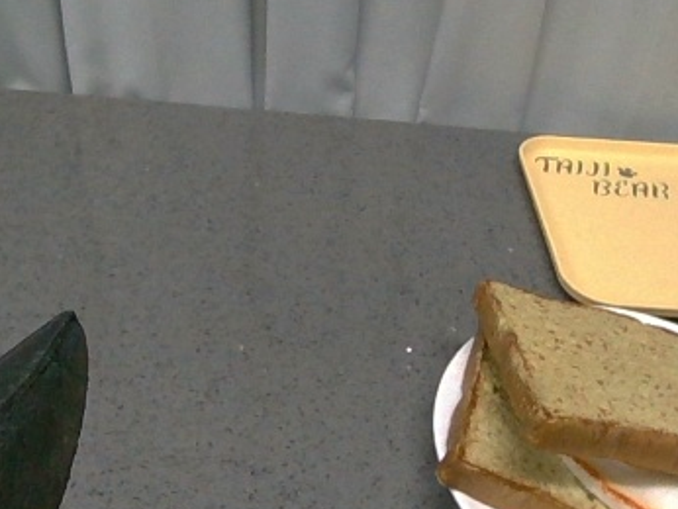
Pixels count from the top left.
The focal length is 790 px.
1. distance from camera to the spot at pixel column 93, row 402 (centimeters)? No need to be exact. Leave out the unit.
44
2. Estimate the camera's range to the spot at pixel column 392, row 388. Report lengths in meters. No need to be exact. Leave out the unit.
0.46
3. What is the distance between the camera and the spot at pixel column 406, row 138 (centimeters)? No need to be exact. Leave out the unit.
72
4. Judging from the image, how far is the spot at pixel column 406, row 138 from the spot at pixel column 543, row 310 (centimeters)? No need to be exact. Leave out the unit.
33
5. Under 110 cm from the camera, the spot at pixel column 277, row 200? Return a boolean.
true
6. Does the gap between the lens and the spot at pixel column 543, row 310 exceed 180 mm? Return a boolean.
true
